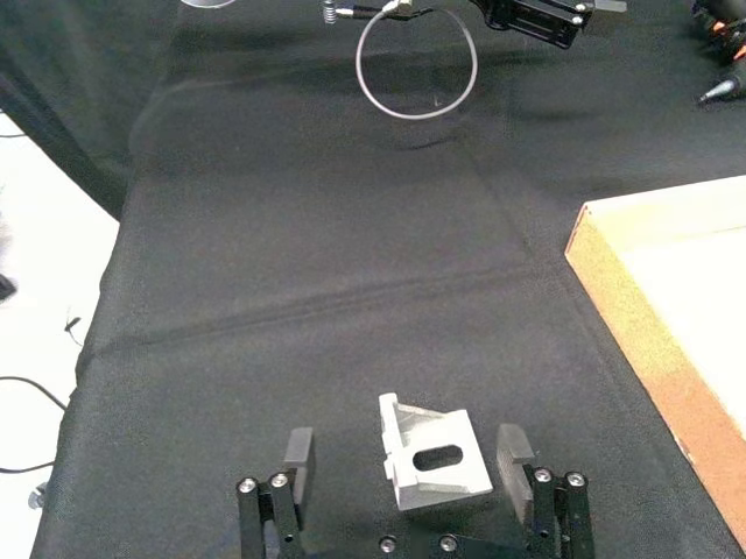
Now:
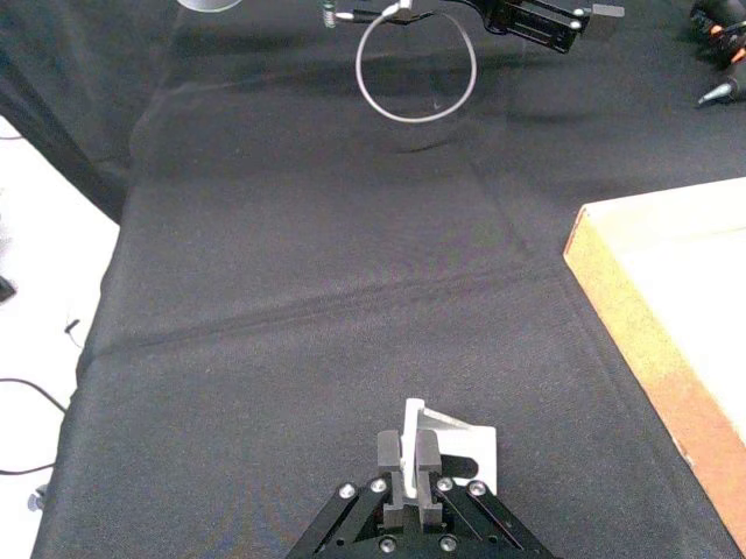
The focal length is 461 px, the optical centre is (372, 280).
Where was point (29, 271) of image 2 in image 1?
[30, 268]
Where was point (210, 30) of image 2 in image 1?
[210, 27]
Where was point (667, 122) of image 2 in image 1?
[669, 120]
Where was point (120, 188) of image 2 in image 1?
[120, 185]
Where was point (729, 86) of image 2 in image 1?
[731, 83]
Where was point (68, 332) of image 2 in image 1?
[68, 330]
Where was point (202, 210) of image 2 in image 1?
[202, 208]
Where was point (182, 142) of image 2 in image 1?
[182, 140]
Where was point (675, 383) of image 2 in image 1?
[677, 382]
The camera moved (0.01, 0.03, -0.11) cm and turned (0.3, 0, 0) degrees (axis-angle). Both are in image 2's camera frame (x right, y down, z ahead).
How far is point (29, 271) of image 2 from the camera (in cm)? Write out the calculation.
In image 1: (30, 268)
Lens distortion: small
Without the rotation = (30, 268) rotated by (-0.3, 0, 0) degrees = (30, 270)
Parallax in x = 30 - 29 = 1 px, too small to triangulate
Depth ≈ 122.6 cm
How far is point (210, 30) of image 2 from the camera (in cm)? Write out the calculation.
In image 1: (210, 27)
Lens distortion: small
Without the rotation = (210, 27) rotated by (-0.3, 0, 0) degrees = (210, 30)
Parallax in x = 210 - 210 = 0 px, too small to triangulate
Depth ≈ 48.1 cm
